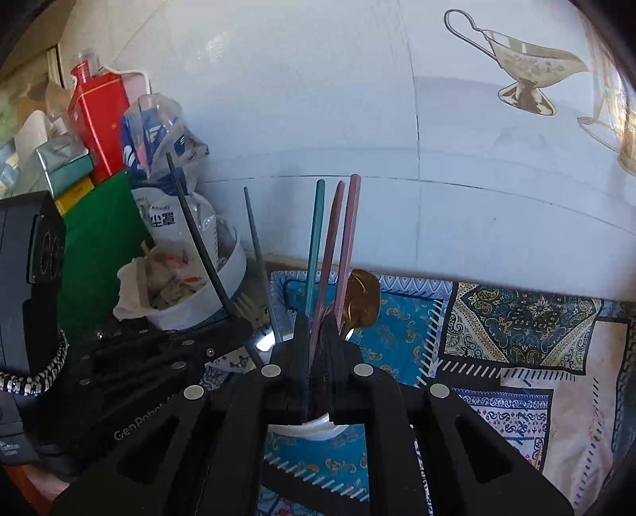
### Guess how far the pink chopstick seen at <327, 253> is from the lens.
18.4 cm.

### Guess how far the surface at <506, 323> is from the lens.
22.3 cm.

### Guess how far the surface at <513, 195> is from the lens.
15.8 cm.

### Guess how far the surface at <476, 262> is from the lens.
22.3 cm.

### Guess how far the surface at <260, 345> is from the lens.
19.7 cm.

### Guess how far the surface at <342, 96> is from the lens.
17.6 cm.

